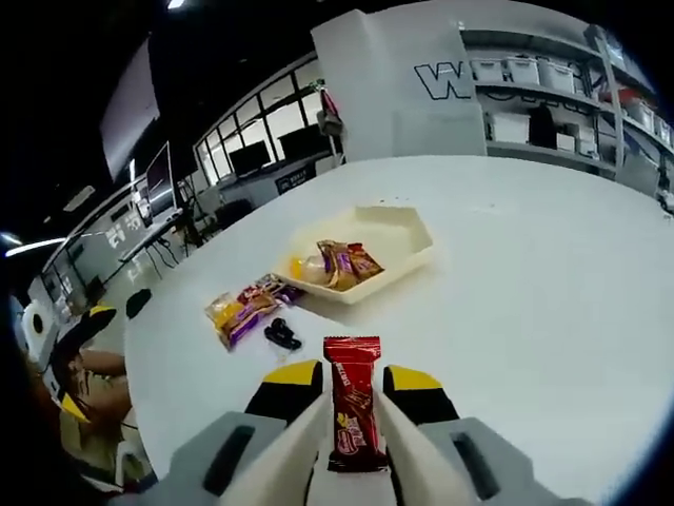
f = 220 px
<question>What depth does the camera see the red snack bar at <353, 405> at?
1. 4 cm
2. 9 cm</question>
<answer>2.</answer>
<question>What distance separates the pale yellow tray at <395, 245> from the camera?
1. 15 cm
2. 30 cm
3. 126 cm
4. 62 cm</question>
<answer>2.</answer>
<question>What is the depth value of the spot at <391, 108>?
1. 203 cm
2. 132 cm</question>
<answer>1.</answer>
<question>At what distance from the camera does the spot at <202, 268> appear?
1. 69 cm
2. 43 cm
3. 110 cm</question>
<answer>2.</answer>
<question>How far off is the spot at <204, 210> from whoever took this picture?
1. 224 cm
2. 386 cm</question>
<answer>2.</answer>
<question>Is the spot at <199, 157> or is the spot at <163, 325> the farther one from the camera?
1. the spot at <163, 325>
2. the spot at <199, 157></question>
<answer>2.</answer>
